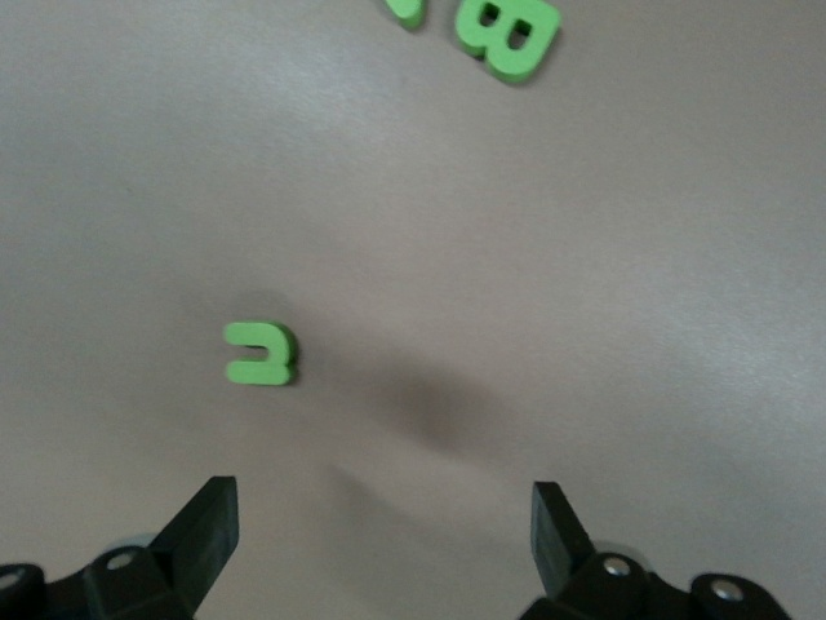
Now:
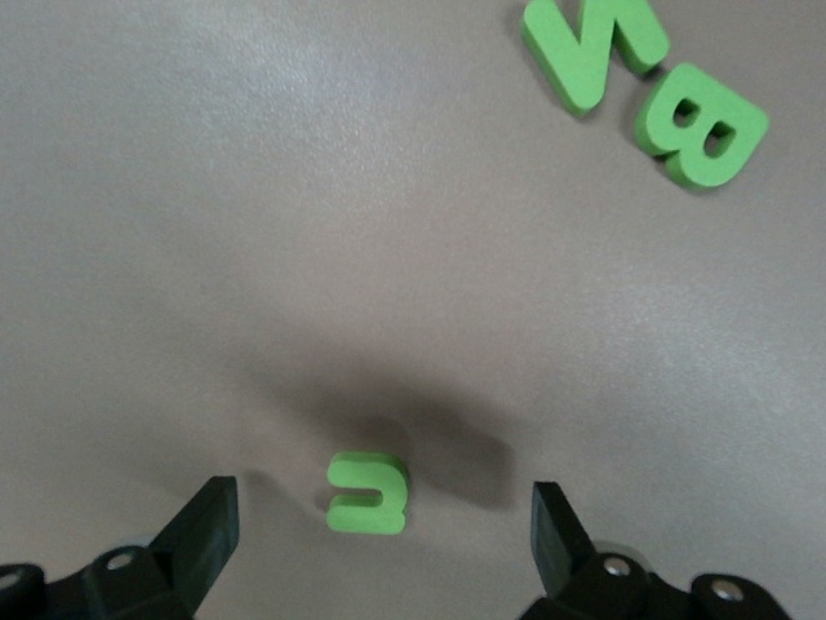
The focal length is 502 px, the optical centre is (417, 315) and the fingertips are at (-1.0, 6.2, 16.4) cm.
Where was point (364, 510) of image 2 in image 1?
[255, 365]
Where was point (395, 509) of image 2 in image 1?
[278, 363]
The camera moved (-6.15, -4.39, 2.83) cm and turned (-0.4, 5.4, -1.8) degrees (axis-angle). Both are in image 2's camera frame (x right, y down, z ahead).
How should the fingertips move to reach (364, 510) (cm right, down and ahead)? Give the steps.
Match in image 1: (255, 365)
Lens distortion: small
With the camera's turn undone = (255, 365) rotated by (0.4, -5.4, 1.8) degrees = (200, 357)
Shift in x = 200 - 364 = -164 px
Pixels from centre = 200 - 417 = -217 px
Depth = (focal length * move right - pixels from centre * move ahead) / shift = (502 * (-6.15) - (-217) * 2.83) / (-164) = (-3087.3 - (-614.11)) / (-164) = -2473.19 / (-164) = 15.1 cm
Right of the camera = (x - centre x) * depth / focal length = (364 - 417) * 15.1 / 502 = -1.6 cm
Down from the camera = (y - centre y) * depth / focal length = (510 - 315) * 15.1 / 502 = 5.9 cm
From the fingertips = (right, down, depth) - fingertips = (-1.6, 5.9, 15.1) - (-1.0, 6.2, 16.4) = (-0.6, -0.3, -1.3) cm
Between the fingers? yes
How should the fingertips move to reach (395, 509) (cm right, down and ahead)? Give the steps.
Match in image 1: (278, 363)
Lens distortion: small
With the camera's turn undone = (278, 363) rotated by (0.4, -5.4, 1.8) degrees = (224, 356)
Shift in x = 224 - 395 = -171 px
Pixels from centre = 224 - 417 = -193 px
Depth = (focal length * move right - pixels from centre * move ahead) / shift = (502 * (-6.15) - (-193) * 2.83) / (-171) = (-3087.3 - (-546.19)) / (-171) = -2541.11 / (-171) = 14.9 cm
Right of the camera = (x - centre x) * depth / focal length = (395 - 417) * 14.9 / 502 = -0.7 cm
Down from the camera = (y - centre y) * depth / focal length = (509 - 315) * 14.9 / 502 = 5.8 cm
From the fingertips = (right, down, depth) - fingertips = (-0.7, 5.8, 14.9) - (-1.0, 6.2, 16.4) = (0.3, -0.4, -1.5) cm
Between the fingers? yes
